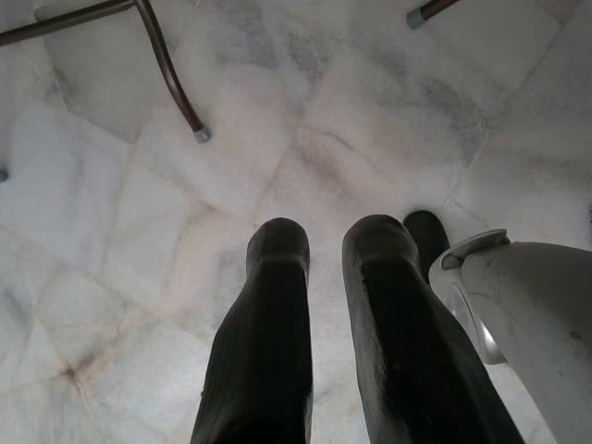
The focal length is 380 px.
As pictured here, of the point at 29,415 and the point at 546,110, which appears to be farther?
the point at 29,415

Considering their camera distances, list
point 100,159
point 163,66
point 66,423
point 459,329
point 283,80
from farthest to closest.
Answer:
point 66,423
point 100,159
point 283,80
point 163,66
point 459,329

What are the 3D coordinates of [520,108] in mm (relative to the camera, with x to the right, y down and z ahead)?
(334, -169, 559)

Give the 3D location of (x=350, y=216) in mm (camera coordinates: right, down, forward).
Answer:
(84, -7, 616)

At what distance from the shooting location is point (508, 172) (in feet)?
1.86

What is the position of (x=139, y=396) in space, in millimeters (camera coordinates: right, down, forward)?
(-312, 343, 728)

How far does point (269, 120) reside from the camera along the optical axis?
626 millimetres

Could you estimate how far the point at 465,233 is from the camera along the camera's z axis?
58.7 cm

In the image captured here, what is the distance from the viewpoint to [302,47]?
1.988ft

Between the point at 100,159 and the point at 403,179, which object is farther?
the point at 100,159

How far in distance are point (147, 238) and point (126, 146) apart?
172 mm

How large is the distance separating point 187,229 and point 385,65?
43.4cm

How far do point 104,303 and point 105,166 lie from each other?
267 mm

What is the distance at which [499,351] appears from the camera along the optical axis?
249 millimetres

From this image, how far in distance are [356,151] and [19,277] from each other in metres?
0.72

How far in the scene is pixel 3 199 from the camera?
2.473ft

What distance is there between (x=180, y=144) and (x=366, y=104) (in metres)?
0.33

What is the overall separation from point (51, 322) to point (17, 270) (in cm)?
12.9

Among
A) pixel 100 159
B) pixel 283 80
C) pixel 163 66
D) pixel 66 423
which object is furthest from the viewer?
pixel 66 423

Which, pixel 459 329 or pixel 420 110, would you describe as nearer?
pixel 459 329

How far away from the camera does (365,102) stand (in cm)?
59.6

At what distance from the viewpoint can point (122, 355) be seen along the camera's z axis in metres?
0.73

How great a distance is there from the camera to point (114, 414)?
0.74m
